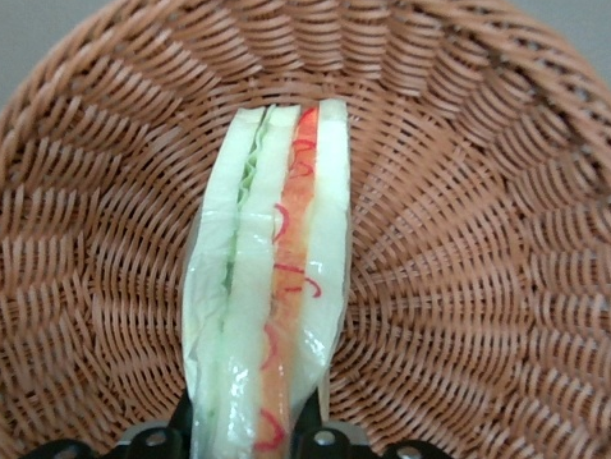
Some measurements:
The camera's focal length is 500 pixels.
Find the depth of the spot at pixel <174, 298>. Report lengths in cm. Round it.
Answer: The depth is 24 centimeters.
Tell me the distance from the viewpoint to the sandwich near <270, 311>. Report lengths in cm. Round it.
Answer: Around 14 centimeters.
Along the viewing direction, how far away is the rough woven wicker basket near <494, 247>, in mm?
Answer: It's about 225 millimeters away.
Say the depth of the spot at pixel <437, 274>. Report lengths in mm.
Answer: Roughly 230 millimeters from the viewpoint.
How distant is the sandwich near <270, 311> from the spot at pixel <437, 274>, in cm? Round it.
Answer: Somewhere around 11 centimeters.
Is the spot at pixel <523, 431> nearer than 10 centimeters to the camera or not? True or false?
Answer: False
